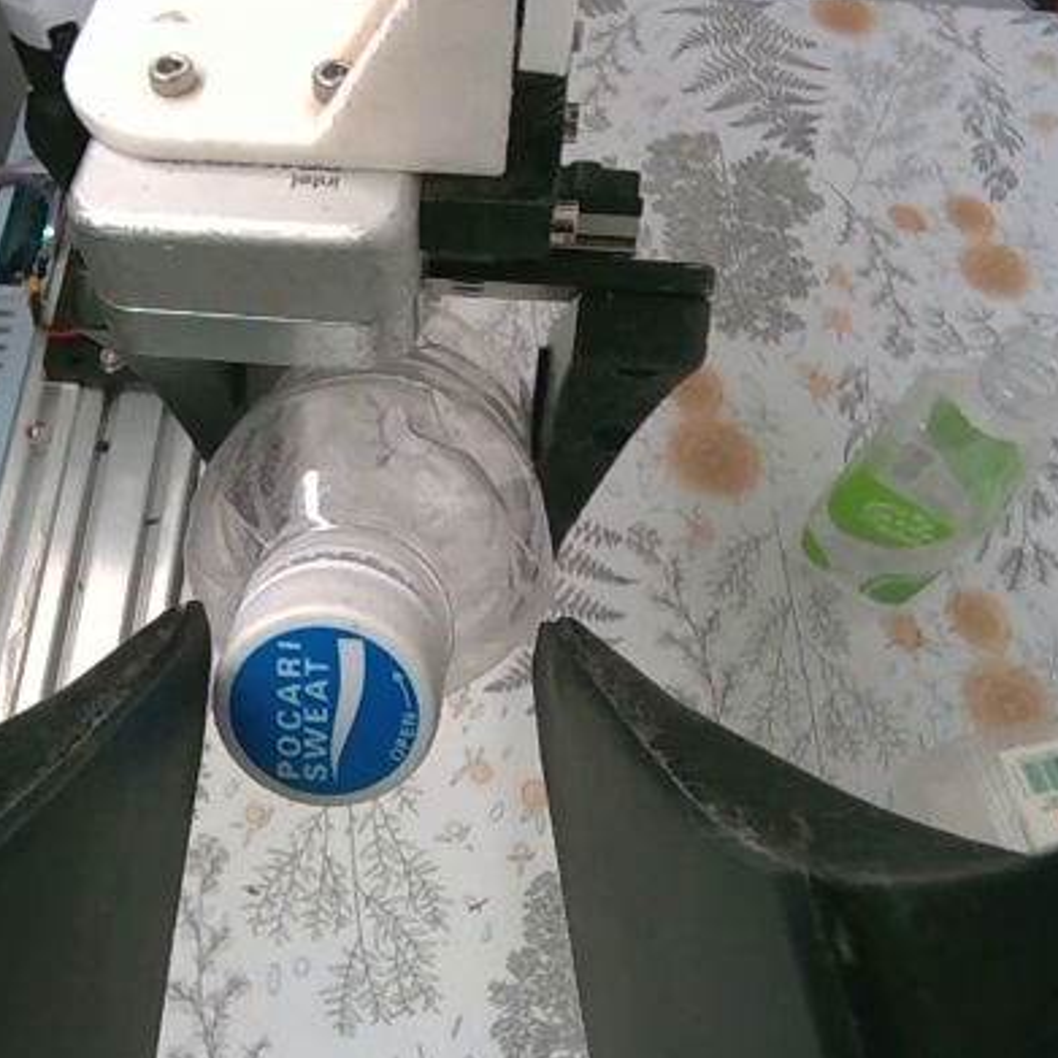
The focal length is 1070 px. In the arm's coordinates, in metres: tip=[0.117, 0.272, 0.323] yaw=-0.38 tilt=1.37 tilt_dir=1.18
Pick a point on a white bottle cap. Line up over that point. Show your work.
White bottle cap: at (336, 656)
Spot straight below the gripper: (368, 638)
Offset right in the picture ≈ -0.004 m
Offset up in the picture ≈ -0.008 m
Picture right, in the arm's axes = (cos(yaw), sin(yaw)) = (cos(-0.38), sin(-0.38)) = (0.929, -0.371)
Picture up, in the arm's axes = (-sin(yaw), cos(yaw)) = (0.371, 0.929)
Move = offset right × picture right + offset up × picture up = -0.004 × (0.929, -0.371) + (-0.008) × (0.371, 0.929) = (-0.007, -0.006) m
New position = tip + move = (0.117, 0.272) + (-0.007, -0.006) = (0.110, 0.266) m
Distance to move = √((-0.007)² + (-0.006)²) = 0.009 m
Already lined up (within 0.02 m)? 0.009 < 0.02, so yes
